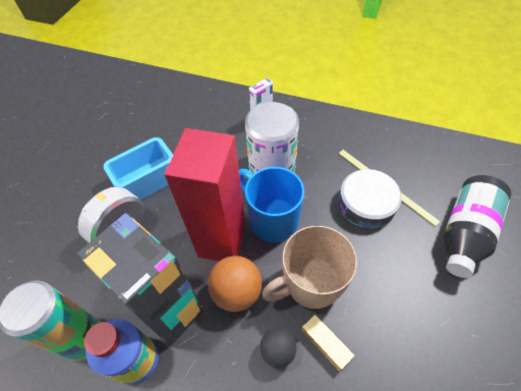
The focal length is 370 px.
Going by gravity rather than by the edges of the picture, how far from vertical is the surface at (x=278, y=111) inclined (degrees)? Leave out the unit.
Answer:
90
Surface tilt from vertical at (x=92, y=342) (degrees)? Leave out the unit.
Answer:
90
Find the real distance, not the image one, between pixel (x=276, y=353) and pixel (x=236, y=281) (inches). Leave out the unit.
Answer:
4
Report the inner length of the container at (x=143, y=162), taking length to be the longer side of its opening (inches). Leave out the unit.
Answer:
3
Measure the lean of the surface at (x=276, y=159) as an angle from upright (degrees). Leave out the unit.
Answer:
0
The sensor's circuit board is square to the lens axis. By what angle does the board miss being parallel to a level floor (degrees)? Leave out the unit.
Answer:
33
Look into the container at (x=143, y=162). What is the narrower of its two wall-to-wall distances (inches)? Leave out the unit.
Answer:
2
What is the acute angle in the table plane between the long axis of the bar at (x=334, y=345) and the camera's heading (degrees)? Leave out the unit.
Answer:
39
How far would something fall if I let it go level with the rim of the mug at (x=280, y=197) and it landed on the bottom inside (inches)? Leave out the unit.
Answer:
3
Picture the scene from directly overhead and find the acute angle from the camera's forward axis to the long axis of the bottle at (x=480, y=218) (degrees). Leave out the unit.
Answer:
34
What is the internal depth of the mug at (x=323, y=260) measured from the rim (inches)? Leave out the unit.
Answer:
3
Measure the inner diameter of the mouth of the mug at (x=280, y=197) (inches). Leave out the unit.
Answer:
3
